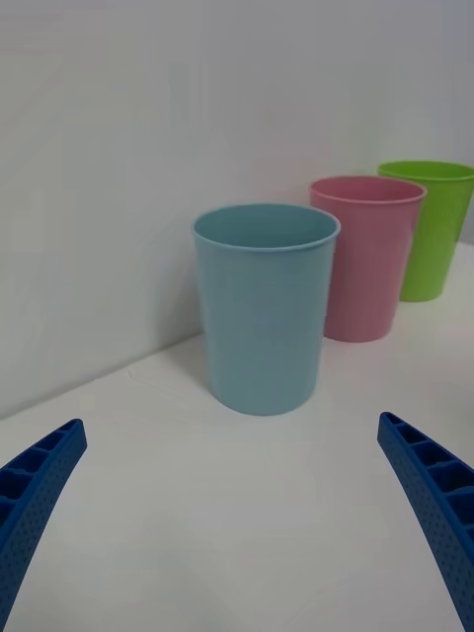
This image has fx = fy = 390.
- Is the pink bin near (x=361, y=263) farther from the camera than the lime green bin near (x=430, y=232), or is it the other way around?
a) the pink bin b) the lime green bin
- b)
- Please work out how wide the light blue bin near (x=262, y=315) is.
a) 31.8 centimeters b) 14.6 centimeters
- b)
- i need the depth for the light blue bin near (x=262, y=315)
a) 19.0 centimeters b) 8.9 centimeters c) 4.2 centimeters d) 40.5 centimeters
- d)
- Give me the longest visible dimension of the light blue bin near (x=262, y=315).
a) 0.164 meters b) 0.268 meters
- b)
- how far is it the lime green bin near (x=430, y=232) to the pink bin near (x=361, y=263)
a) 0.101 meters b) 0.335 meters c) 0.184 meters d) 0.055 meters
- c)
